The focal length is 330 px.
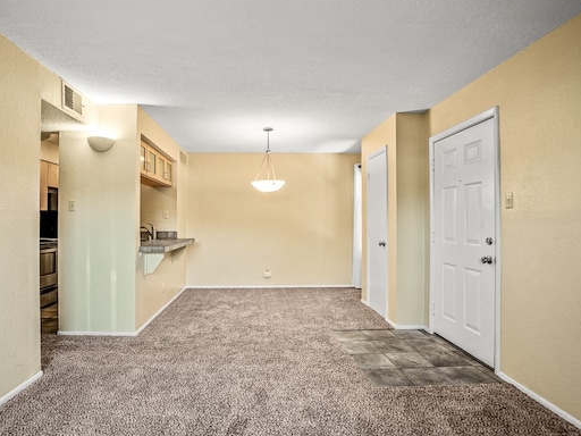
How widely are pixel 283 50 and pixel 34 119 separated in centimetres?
184

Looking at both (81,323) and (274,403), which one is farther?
(81,323)

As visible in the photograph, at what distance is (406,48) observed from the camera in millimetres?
2314

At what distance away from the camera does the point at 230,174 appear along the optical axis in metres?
5.66

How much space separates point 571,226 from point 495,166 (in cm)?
75

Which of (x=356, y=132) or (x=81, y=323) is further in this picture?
(x=356, y=132)

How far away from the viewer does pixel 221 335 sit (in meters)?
3.25

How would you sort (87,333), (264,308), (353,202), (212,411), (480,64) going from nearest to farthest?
1. (212,411)
2. (480,64)
3. (87,333)
4. (264,308)
5. (353,202)

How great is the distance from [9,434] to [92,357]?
39.9 inches

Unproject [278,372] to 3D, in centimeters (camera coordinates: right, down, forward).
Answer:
(-10, 117, 246)

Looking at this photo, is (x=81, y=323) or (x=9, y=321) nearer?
(x=9, y=321)

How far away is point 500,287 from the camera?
2583mm

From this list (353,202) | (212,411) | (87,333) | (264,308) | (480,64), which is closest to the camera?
(212,411)

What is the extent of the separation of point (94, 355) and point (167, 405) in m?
1.13

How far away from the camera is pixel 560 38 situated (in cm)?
214

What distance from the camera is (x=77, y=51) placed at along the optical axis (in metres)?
2.16

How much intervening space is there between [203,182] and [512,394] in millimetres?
4803

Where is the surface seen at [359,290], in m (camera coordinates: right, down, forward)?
(1.11, 1.20, 5.57)

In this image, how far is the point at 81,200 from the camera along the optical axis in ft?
10.2

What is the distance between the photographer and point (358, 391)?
2237 millimetres

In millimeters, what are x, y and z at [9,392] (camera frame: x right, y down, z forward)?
(-1807, 1121, 1941)

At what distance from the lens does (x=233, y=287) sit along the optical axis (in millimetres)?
5570

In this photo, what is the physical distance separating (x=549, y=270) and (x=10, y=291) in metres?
3.42
